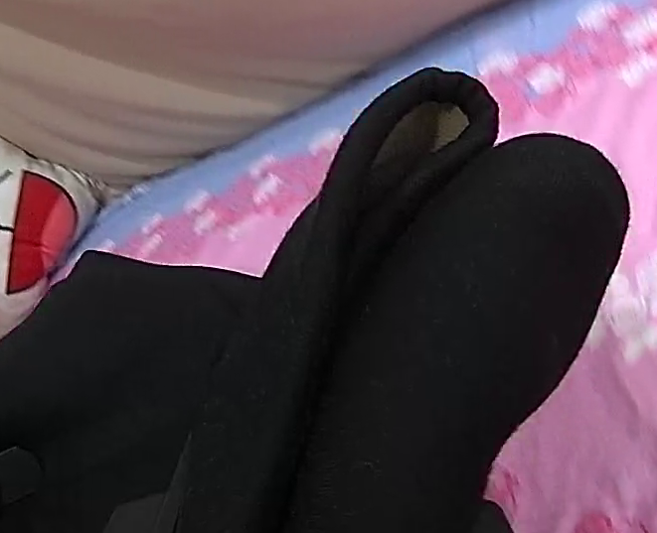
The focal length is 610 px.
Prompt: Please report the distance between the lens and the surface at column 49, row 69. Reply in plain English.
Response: The distance between the lens and the surface at column 49, row 69 is 70.8 centimetres.

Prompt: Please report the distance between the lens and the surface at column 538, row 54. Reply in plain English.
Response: The distance between the lens and the surface at column 538, row 54 is 50.3 centimetres.

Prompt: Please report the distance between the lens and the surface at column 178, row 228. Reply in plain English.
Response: The distance between the lens and the surface at column 178, row 228 is 73.0 centimetres.

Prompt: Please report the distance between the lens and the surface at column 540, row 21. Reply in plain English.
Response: The distance between the lens and the surface at column 540, row 21 is 53.7 centimetres.

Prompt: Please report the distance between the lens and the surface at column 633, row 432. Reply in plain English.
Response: The distance between the lens and the surface at column 633, row 432 is 22.5 centimetres.

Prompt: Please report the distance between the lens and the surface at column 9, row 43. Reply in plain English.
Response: The distance between the lens and the surface at column 9, row 43 is 67.6 centimetres.

